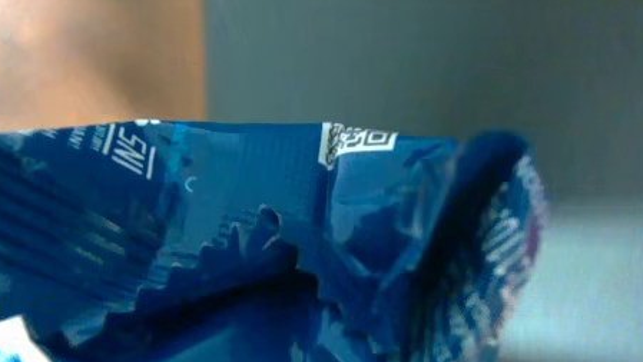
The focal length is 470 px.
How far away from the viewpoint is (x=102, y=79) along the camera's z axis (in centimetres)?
40.8

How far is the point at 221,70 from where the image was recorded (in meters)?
0.315

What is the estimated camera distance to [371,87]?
25.2 centimetres

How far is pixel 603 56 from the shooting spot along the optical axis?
185 millimetres

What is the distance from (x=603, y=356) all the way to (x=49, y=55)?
508 millimetres

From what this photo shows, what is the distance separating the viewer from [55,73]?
0.457m

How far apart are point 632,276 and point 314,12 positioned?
0.201 m

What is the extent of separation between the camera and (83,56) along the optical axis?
41.1 centimetres

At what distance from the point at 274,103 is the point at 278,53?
33 millimetres

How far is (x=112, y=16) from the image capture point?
359 mm

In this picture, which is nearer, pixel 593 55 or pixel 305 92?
pixel 593 55

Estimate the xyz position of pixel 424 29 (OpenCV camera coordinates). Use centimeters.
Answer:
(4.8, -7.0, 22.2)

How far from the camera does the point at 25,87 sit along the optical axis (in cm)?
51.3

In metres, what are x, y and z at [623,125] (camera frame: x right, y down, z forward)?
(0.120, -0.022, 0.190)

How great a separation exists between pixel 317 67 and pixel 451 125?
8.3 centimetres

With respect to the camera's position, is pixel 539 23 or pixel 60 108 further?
pixel 60 108

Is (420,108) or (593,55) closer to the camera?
(593,55)

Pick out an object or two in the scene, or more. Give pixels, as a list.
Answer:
- blue packet (278, 282)
